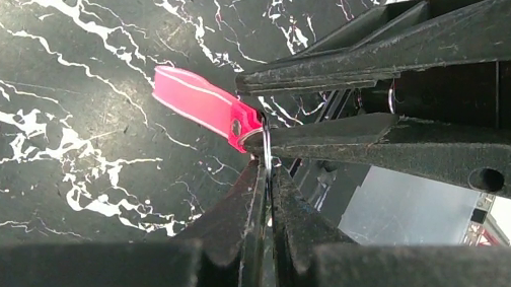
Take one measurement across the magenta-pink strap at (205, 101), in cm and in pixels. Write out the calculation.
Physical span ≈ 1.7 cm
Edges: (194, 121), (215, 86)
Apparent span = sqrt((215 - 194)^2 + (121 - 86)^2) = 41 px
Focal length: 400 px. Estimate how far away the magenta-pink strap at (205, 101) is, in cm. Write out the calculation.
Depth = focal length * physical span / apparent span = 400 * 1.7 / 41 = 16.6 cm
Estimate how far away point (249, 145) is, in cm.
14.8
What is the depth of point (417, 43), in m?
0.122
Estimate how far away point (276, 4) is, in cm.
46.8
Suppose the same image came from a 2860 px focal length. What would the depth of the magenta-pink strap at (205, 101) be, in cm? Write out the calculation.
Depth = focal length * physical span / apparent span = 2860 * 1.7 / 41 = 118.6 cm
